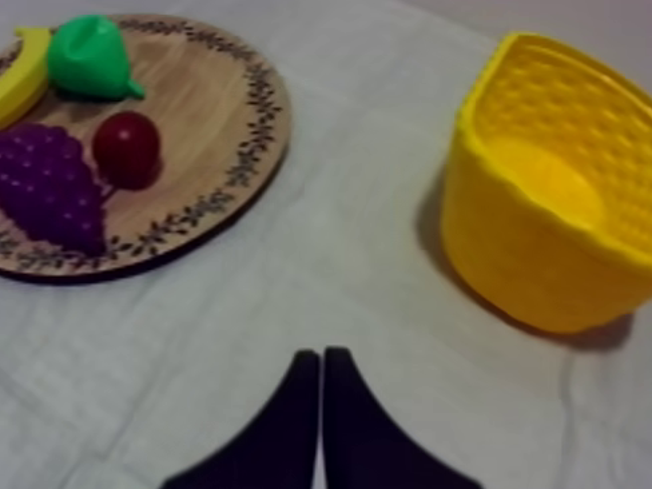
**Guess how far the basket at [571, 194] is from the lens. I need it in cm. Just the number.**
40.8

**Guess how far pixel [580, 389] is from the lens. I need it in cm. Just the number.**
30.5

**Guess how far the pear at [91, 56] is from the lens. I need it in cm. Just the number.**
35.1

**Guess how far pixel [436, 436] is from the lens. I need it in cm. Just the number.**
27.3

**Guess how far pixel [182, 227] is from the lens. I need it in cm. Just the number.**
31.1

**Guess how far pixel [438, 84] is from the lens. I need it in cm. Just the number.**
47.6

